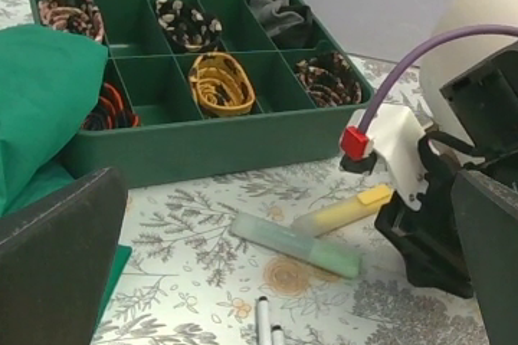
Is it more than 600 millimetres in a straight line from the gripper's fingertips to the green highlighter seen at (341,260)?
No.
To get to the yellow highlighter seen at (357,203), does the green highlighter seen at (341,260) need to travel up or down in the frame?
Up.
what sideways direction should the yellow highlighter seen at (357,203) move in to be centred in the image horizontally?
Left.
